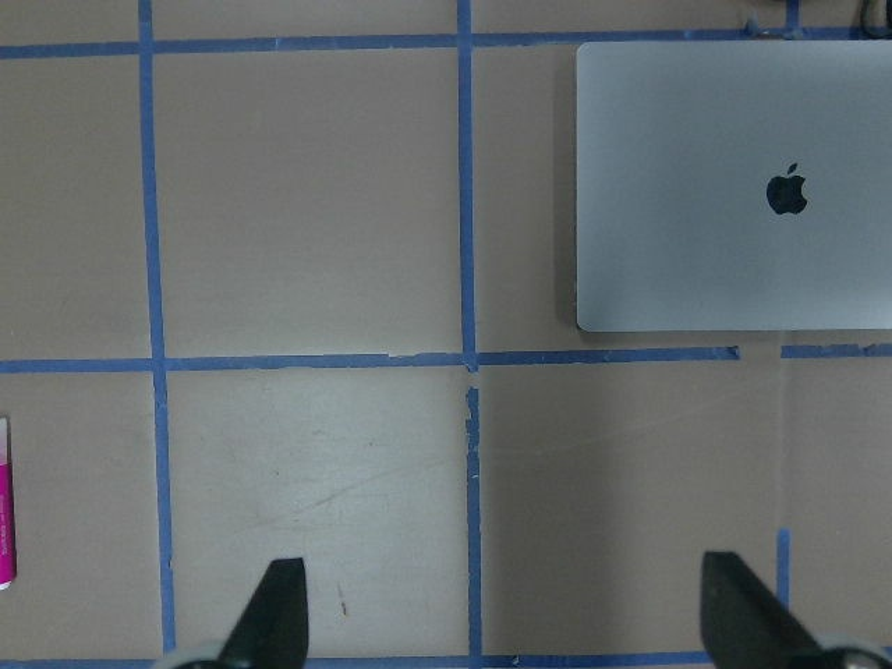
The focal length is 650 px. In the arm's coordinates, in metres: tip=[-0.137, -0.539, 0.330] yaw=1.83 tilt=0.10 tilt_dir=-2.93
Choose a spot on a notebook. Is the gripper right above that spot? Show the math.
Notebook: at (740, 183)
Spot straight below the gripper: (468, 407)
Offset right in the image ≈ 0.205 m
Offset up in the image ≈ 0.165 m
Image right, in the arm's axes = (cos(yaw), sin(yaw)) = (cos(1.83), sin(1.83)) = (-0.256, 0.967)
Image up, in the arm's axes = (-sin(yaw), cos(yaw)) = (-0.967, -0.256)
Move = offset right × image right + offset up × image up = 0.205 × (-0.256, 0.967) + 0.165 × (-0.967, -0.256) = (-0.212, 0.156) m
New position = tip + move = (-0.137, -0.539) + (-0.212, 0.156) = (-0.349, -0.383) m
Distance to move = √((-0.212)² + 0.156²) = 0.263 m
Lined up (within 0.02 m)? 0.263 ≥ 0.02, so no
